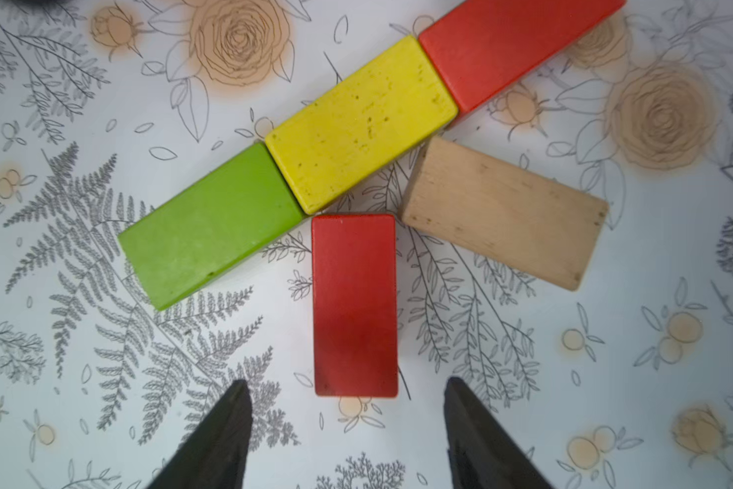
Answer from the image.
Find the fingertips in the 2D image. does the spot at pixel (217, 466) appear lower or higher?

lower

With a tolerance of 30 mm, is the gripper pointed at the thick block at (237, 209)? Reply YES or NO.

NO

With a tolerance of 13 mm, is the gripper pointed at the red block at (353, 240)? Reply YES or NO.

NO

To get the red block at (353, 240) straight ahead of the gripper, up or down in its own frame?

up

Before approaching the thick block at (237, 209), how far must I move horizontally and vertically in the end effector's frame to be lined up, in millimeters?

left: 37 mm; up: 35 mm

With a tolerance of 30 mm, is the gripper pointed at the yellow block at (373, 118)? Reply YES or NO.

NO

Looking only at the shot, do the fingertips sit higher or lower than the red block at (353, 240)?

lower

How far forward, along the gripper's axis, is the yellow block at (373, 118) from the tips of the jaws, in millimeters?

50 mm

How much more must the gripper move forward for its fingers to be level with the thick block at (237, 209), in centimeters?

4.0 cm

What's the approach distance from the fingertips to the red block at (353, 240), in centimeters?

3.5 cm

